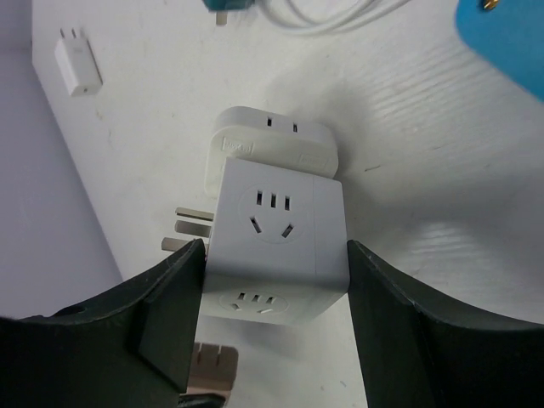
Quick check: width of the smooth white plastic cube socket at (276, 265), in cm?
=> 5.5 centimetres
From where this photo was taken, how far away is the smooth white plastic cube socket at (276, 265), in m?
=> 0.126 metres
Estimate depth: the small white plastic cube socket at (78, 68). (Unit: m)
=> 0.396 metres
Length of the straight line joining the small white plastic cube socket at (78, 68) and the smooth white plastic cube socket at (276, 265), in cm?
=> 40.8 centimetres
